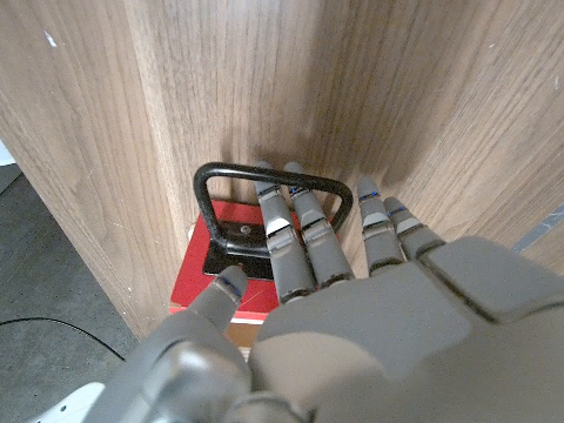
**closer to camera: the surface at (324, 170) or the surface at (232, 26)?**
The surface at (232, 26).

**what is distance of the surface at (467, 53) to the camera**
14.2cm.

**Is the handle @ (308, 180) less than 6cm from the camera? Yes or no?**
No.

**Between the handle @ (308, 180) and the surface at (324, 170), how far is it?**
6.4cm.

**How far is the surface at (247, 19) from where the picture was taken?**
14.2cm.

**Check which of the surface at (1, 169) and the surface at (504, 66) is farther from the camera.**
The surface at (1, 169).

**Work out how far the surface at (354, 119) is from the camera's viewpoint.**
17.4cm.

